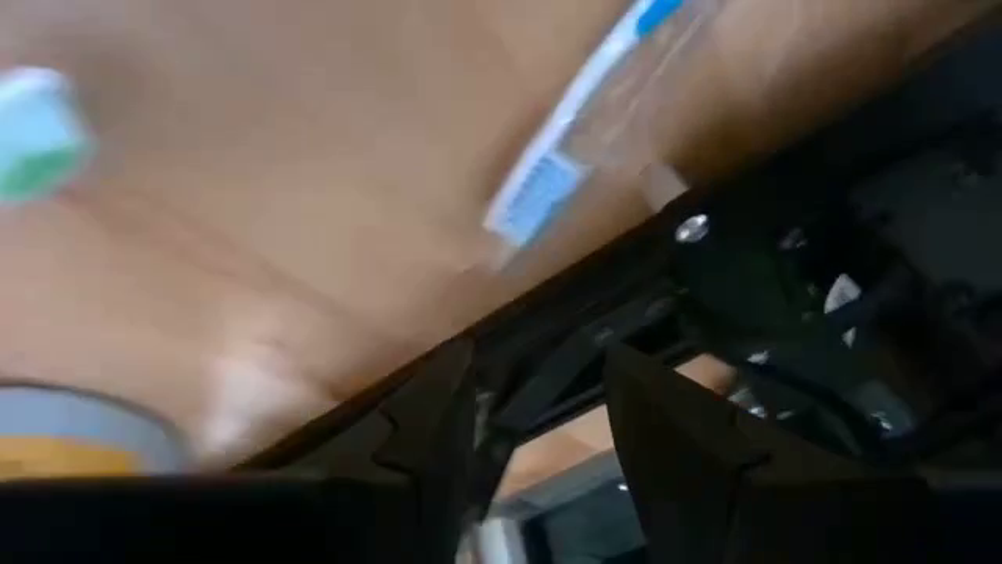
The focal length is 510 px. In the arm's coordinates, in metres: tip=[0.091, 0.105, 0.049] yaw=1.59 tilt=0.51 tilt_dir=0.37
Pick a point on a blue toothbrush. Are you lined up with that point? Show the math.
Blue toothbrush: at (567, 118)
Going straight down, the gripper lands at: (491, 179)
Error right in the picture ~ 0.021 m
Error up in the picture ~ 0.019 m
Picture right, in the arm's axes = (cos(yaw), sin(yaw)) = (cos(1.59), sin(1.59)) = (-0.019, 1.000)
Picture up, in the arm's axes = (-sin(yaw), cos(yaw)) = (-1.000, -0.019)
Move = error right * picture right + error up * picture up = 0.021 * (-0.019, 1.000) + 0.019 * (-1.000, -0.019) = (-0.019, 0.021) m
Target = tip + move = (0.091, 0.105) + (-0.019, 0.021) = (0.072, 0.126) m
Length of the move = sqrt((-0.019)**2 + 0.021**2) = 0.028 m
Lined up (within 0.02 m)? 0.028 >= 0.02, so no
